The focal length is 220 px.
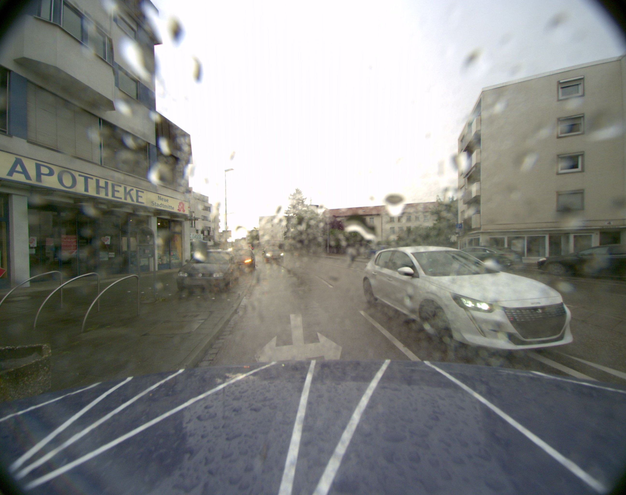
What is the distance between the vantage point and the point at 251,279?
37.5ft

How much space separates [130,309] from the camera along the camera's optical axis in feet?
18.6

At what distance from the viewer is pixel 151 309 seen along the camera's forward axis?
575 cm

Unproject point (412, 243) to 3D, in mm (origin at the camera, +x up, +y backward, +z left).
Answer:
(1072, -34715, -15564)

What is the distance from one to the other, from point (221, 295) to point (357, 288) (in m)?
4.92

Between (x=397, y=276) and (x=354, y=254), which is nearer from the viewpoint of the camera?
(x=397, y=276)

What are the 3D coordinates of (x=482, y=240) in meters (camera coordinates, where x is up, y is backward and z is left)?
(0.77, -18.52, -14.21)

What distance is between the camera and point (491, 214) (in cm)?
1819

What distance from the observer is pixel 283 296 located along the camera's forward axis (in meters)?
7.41

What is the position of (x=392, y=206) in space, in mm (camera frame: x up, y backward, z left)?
(11158, -56734, -20271)

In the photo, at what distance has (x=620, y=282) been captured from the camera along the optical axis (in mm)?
9152

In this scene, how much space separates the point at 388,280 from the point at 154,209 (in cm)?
1292

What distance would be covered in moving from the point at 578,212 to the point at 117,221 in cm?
3118

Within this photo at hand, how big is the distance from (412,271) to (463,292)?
877 mm

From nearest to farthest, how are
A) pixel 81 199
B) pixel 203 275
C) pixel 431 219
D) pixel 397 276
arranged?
pixel 397 276, pixel 203 275, pixel 81 199, pixel 431 219

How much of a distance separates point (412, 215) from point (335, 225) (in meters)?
18.8

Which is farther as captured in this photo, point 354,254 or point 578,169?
point 354,254

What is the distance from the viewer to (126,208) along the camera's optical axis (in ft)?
34.5

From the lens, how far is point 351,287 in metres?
8.47

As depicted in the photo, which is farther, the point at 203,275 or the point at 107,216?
the point at 107,216

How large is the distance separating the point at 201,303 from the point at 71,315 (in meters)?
2.70

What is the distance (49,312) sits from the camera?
523 cm

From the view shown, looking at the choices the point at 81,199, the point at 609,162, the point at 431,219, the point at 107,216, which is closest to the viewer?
the point at 81,199
